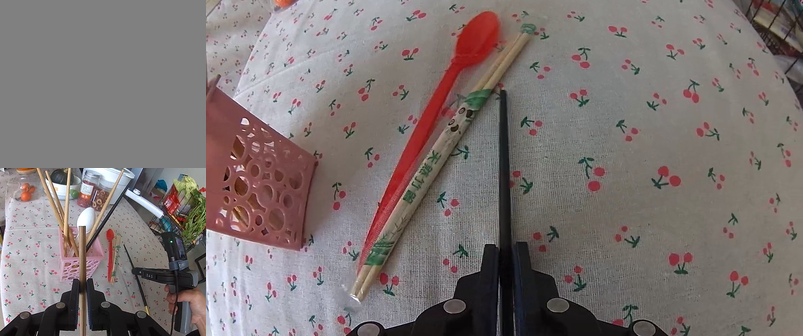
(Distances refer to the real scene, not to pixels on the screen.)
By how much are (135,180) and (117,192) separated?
0.294 metres

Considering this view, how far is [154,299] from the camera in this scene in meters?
0.308

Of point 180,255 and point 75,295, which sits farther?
point 180,255

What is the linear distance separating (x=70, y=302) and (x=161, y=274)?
0.655ft

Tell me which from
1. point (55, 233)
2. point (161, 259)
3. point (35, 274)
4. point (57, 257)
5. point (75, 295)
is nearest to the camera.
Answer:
point (75, 295)

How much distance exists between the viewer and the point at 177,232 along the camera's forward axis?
55.2cm

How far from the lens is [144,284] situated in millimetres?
330

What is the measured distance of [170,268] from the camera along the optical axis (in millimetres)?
201

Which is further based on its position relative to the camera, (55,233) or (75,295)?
(55,233)

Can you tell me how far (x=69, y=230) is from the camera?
0.681ft

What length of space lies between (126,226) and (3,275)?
457mm

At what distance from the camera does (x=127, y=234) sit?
44.5 centimetres

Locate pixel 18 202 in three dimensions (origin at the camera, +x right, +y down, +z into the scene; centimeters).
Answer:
(-30.8, -19.0, 32.6)

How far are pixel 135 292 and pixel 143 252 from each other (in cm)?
16.5

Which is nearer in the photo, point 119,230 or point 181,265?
point 181,265

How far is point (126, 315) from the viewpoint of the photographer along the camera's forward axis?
66mm

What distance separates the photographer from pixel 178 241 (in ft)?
0.681

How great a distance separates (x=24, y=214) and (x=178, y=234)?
72.5 cm

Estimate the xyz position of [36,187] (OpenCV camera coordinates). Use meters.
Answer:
(-0.275, -0.282, 0.387)

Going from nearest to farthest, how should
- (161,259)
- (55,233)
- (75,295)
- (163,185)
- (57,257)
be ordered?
(75,295) < (57,257) < (55,233) < (161,259) < (163,185)

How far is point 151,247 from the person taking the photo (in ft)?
1.501

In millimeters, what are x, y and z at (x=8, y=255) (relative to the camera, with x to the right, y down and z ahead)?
(-231, 9, 219)

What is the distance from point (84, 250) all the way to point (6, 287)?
217 millimetres
